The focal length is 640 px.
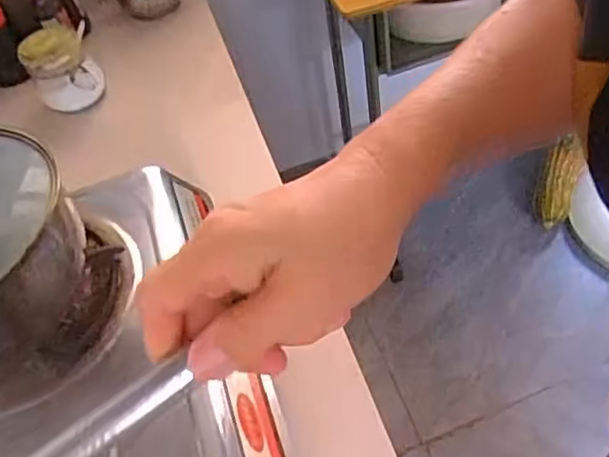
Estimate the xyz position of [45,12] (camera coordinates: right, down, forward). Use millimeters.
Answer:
(-408, -345, 1082)

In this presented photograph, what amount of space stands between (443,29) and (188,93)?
0.570 m

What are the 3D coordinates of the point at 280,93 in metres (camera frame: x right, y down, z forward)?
(-0.050, -0.322, 1.541)

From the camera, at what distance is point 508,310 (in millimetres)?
1386

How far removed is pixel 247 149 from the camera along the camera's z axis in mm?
1597

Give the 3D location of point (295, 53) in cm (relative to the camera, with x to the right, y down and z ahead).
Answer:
(-1.5, -40.1, 147.4)

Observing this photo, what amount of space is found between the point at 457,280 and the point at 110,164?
2.655ft

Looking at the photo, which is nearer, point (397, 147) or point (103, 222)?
point (397, 147)

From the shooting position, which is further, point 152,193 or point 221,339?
point 152,193

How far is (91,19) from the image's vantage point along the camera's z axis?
3.880ft

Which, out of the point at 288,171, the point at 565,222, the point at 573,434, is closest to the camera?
the point at 573,434

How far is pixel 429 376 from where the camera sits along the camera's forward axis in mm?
1324

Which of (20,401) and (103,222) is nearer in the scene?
(20,401)

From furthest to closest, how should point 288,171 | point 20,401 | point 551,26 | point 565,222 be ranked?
point 288,171
point 565,222
point 20,401
point 551,26

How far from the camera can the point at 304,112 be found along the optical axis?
1.580m

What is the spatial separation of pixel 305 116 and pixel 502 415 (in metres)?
0.836

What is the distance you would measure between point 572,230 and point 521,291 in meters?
0.241

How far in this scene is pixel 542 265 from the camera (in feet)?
4.689

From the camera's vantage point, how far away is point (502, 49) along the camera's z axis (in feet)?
1.051

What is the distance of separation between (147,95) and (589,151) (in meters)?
1.170

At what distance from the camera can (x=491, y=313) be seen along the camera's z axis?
1384mm

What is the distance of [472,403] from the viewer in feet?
4.268

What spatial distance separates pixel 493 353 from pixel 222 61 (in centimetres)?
84.4
